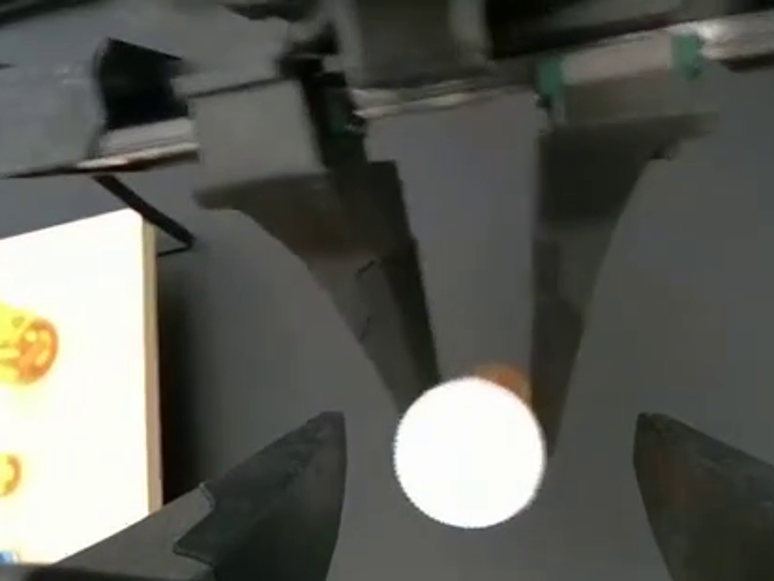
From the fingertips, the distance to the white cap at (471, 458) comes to 6mm.
